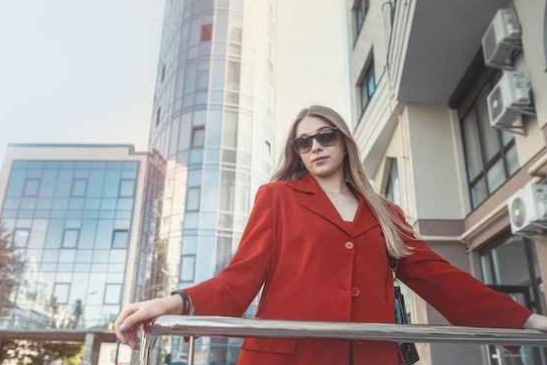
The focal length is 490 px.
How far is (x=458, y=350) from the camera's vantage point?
7.04 meters

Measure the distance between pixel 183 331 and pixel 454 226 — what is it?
7.36 metres

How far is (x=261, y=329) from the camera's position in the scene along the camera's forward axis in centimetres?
122

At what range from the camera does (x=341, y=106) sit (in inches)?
680

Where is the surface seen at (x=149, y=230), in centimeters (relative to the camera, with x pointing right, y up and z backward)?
(-580, -225, -2310)

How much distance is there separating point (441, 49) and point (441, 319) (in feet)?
13.2

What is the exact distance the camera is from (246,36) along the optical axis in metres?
24.4

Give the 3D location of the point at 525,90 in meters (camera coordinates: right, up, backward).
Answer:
(2.90, 1.06, -5.60)

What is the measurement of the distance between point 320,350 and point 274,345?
137mm

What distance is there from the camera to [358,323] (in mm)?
1262

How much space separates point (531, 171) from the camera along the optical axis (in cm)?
523

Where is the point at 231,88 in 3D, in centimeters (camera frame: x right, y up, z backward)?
(-195, 440, -2312)

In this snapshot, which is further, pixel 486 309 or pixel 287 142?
pixel 287 142

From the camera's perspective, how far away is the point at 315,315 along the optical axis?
5.02 feet

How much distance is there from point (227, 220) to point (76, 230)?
676 inches

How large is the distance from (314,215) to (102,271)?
33.3 m

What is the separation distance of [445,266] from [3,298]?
35196 millimetres

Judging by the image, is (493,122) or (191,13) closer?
(493,122)

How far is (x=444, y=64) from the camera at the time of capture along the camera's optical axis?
7492 mm

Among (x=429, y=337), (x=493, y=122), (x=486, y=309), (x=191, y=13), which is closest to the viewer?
(x=429, y=337)

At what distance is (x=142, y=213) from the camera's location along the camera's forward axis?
24683 mm

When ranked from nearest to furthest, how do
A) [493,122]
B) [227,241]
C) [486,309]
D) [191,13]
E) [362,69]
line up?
1. [486,309]
2. [493,122]
3. [362,69]
4. [227,241]
5. [191,13]
